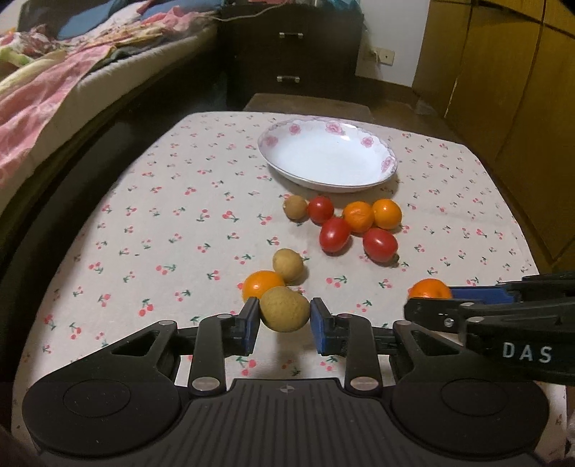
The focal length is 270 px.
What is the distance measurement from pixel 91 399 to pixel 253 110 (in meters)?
0.574

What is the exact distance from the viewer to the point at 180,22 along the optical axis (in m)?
0.551

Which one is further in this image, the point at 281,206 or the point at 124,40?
the point at 124,40

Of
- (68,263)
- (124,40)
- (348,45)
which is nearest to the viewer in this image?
(68,263)

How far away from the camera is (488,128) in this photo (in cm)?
72.6

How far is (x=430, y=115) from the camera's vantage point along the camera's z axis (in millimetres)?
1156

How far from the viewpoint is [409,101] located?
135.6cm

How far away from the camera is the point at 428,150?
42.8 cm

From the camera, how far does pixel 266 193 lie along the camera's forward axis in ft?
1.048

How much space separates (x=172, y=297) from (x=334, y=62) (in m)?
1.108

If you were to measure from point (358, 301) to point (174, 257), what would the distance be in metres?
0.181

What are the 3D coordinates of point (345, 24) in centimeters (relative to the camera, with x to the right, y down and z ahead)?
(23.6, -87.0, 78.7)

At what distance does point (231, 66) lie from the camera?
0.941m

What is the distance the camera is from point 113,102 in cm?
33.5

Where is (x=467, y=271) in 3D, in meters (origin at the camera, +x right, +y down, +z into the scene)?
(0.209, 0.033, 0.258)

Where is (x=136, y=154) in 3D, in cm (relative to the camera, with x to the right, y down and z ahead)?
(-27.7, -16.4, 42.3)

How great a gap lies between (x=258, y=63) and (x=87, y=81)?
0.875 meters

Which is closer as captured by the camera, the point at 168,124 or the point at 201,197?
the point at 201,197

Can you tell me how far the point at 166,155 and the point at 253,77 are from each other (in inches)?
33.12

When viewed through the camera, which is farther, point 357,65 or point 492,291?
point 357,65

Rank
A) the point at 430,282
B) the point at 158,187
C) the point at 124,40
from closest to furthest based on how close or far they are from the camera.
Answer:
1. the point at 430,282
2. the point at 158,187
3. the point at 124,40

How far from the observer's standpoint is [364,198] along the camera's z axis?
0.326 metres

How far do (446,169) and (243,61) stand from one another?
94.7 centimetres
